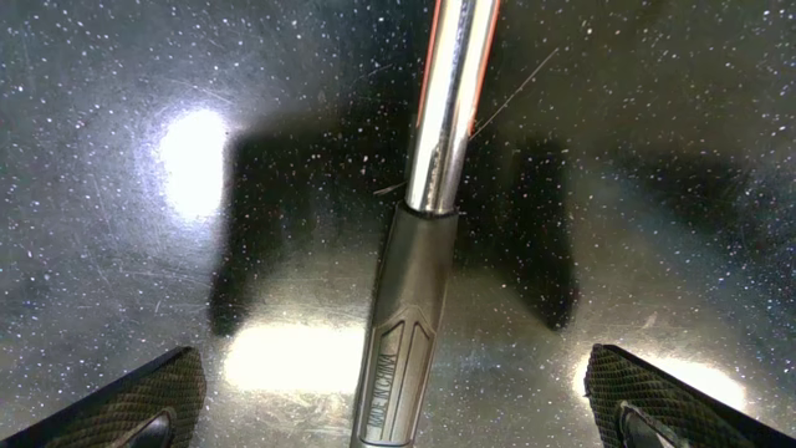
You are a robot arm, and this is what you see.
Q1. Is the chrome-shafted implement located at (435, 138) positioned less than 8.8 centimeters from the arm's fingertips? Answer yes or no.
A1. yes

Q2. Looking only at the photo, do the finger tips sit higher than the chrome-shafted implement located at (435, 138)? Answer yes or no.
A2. no

